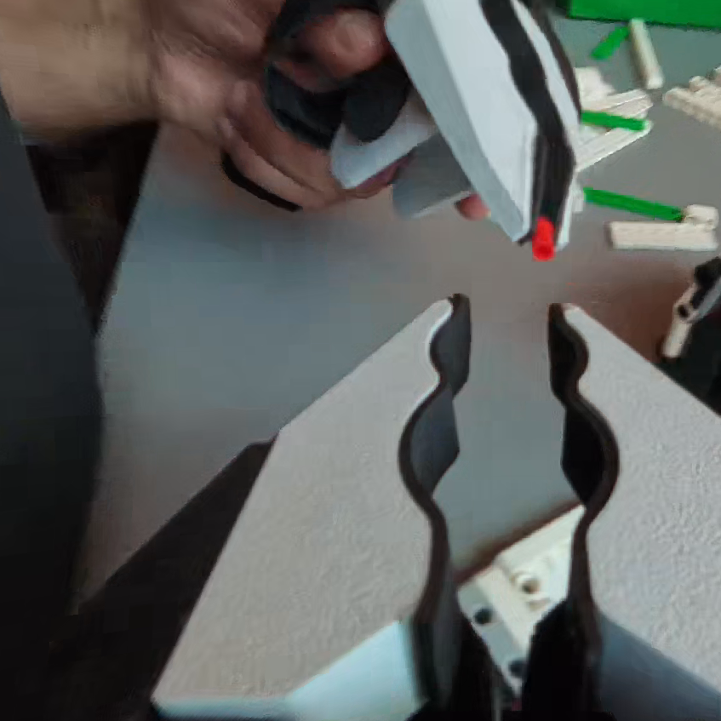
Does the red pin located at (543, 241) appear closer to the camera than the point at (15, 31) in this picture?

Yes

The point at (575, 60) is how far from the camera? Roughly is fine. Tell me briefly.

It's roughly 41cm from the lens.

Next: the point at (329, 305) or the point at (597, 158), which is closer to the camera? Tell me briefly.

It's the point at (329, 305).

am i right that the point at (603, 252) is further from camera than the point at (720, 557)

Yes

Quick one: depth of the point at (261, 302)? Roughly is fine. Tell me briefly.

That's 27cm.

